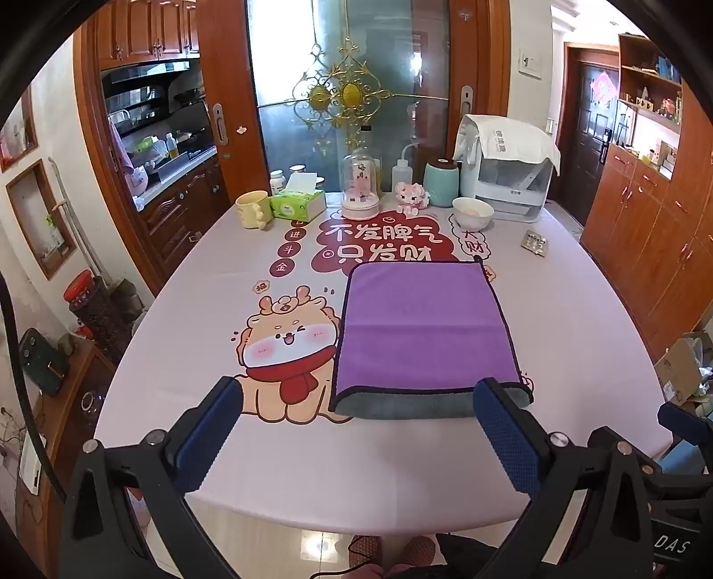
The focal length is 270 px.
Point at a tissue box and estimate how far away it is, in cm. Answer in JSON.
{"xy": [288, 205], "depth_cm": 70.4}
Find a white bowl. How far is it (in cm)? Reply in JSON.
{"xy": [473, 214], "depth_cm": 65.2}
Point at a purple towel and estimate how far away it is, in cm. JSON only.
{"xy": [424, 330], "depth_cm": 44.1}
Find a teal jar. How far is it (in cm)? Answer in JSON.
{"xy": [441, 179], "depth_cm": 70.3}
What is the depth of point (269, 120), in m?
0.721
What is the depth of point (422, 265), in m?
0.563
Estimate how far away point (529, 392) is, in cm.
32.6
